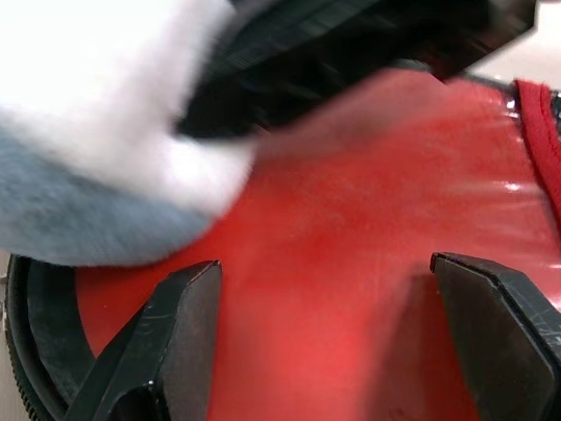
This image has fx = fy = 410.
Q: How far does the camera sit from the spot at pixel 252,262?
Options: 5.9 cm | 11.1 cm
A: 11.1 cm
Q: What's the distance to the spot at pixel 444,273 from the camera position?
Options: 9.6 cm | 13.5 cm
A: 9.6 cm
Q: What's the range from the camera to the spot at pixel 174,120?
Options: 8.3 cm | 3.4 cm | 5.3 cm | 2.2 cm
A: 8.3 cm
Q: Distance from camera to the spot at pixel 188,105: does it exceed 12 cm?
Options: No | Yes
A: No
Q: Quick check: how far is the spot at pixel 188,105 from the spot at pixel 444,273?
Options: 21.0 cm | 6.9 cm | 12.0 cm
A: 6.9 cm
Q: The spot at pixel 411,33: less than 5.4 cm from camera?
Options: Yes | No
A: No
